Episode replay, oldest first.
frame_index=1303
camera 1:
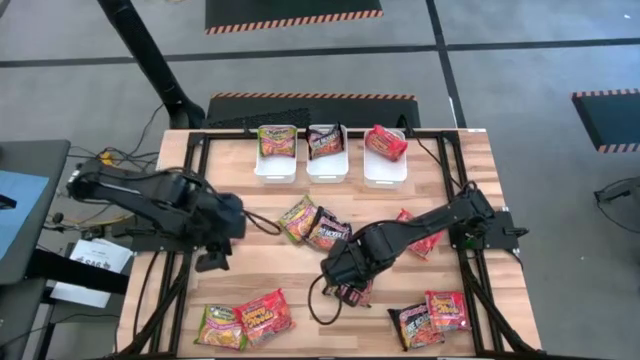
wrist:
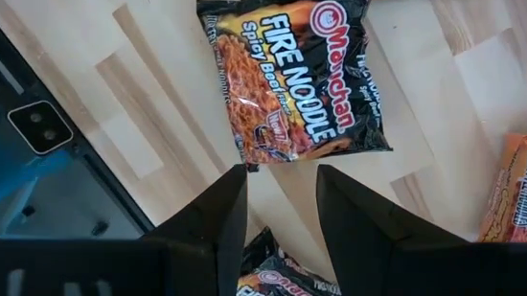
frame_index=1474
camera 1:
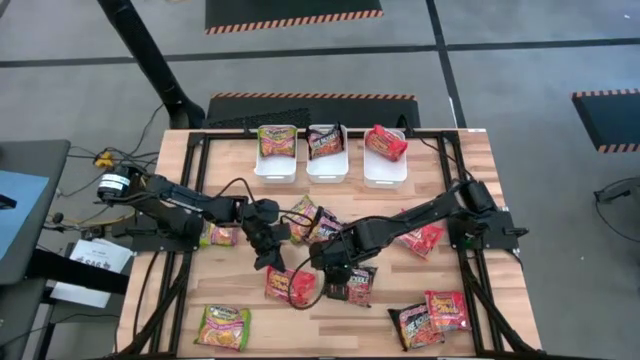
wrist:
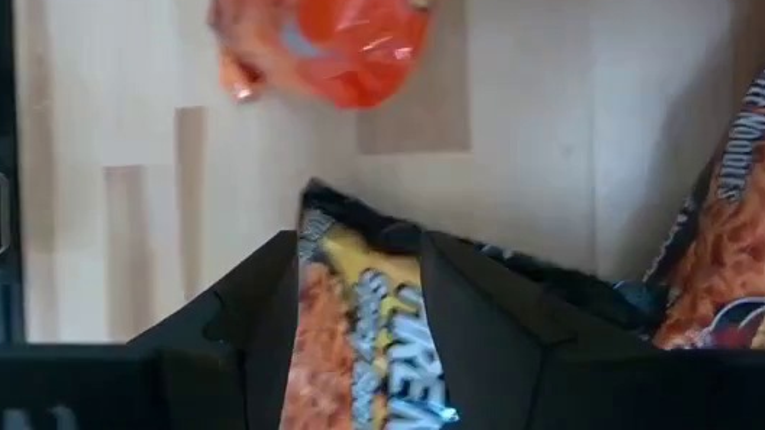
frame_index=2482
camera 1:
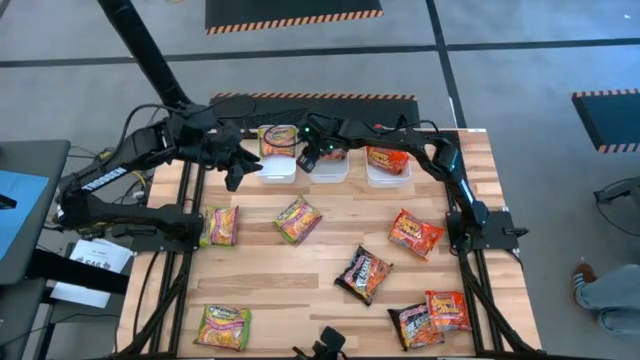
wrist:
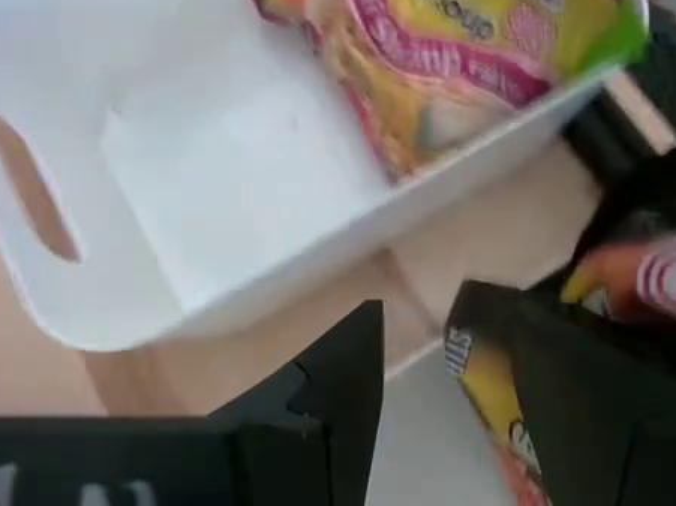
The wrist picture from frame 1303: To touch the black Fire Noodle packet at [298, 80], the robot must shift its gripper 22 millimetres to the right, 8 millimetres up and 124 millimetres forward.
